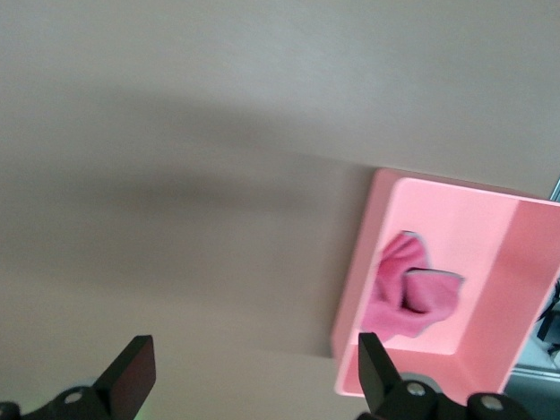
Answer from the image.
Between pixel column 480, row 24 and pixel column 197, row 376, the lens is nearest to pixel column 480, row 24.
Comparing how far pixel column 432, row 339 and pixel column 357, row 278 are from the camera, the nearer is pixel column 357, row 278.
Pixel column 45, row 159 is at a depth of 18.2 in.
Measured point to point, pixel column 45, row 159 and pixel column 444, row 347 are 26.9 in apart.
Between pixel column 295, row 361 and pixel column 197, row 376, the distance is 6.7 in.
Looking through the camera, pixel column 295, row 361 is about 23.2 in away.
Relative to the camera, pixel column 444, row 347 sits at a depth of 23.2 in.
